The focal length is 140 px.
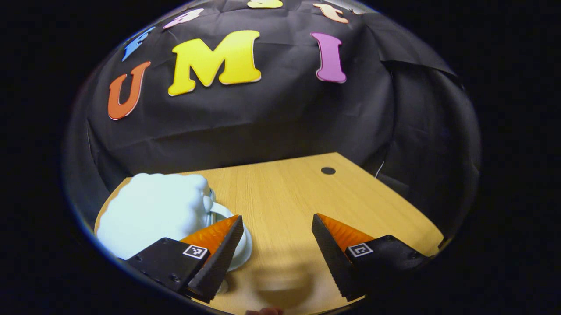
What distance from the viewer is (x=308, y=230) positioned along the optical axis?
0.227m

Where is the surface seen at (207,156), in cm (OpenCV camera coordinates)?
(-26.9, -1.4, 47.7)

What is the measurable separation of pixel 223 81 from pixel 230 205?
16.72 inches

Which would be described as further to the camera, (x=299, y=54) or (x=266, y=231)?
(x=299, y=54)

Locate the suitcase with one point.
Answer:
(151, 215)

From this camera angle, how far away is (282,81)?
41.8cm

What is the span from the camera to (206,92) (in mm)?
369

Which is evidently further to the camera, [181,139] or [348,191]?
[181,139]

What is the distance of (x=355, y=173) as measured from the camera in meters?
0.411

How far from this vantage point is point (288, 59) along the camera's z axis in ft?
1.244

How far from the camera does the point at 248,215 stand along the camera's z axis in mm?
264

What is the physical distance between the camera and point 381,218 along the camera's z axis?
234mm

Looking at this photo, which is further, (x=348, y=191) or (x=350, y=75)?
(x=350, y=75)

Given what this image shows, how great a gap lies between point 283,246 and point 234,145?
405 mm

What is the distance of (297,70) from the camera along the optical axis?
40.7cm

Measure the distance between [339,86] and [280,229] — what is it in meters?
0.602

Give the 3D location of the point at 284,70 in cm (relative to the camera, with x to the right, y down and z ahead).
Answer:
(1.7, -35.9, 39.8)

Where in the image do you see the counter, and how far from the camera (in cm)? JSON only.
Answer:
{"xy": [285, 197], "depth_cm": 32.3}

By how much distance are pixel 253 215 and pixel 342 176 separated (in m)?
0.292
